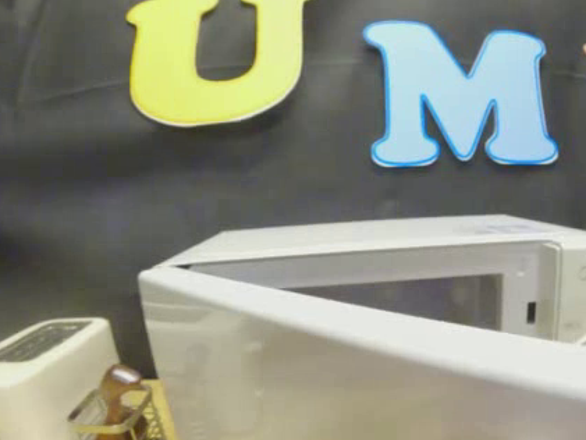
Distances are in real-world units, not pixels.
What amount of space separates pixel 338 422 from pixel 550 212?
731mm

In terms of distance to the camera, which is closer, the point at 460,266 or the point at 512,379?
the point at 512,379

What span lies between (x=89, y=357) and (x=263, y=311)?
1.270 feet

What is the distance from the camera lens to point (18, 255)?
27.71 inches

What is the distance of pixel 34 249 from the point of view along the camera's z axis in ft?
2.317

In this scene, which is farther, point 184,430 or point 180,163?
point 180,163

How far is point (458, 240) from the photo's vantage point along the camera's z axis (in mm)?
369

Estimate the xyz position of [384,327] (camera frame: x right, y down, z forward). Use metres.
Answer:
(0.036, 0.048, 0.167)

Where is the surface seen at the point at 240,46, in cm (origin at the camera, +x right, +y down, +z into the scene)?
(-10.6, -35.4, 74.6)

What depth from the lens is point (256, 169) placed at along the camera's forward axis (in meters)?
0.732

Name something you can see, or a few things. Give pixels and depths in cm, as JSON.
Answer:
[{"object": "white toaster", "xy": [32, 403], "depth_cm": 36.3}, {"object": "white microwave", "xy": [458, 258], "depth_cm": 35.2}]

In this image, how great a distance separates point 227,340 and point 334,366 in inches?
3.43

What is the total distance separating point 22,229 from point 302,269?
609 millimetres

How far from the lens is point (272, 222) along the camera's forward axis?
0.739m

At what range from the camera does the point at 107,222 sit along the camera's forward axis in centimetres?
71.6

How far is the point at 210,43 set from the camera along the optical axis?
746 millimetres

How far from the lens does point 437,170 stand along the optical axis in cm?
74.3

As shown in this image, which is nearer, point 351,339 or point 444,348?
point 444,348
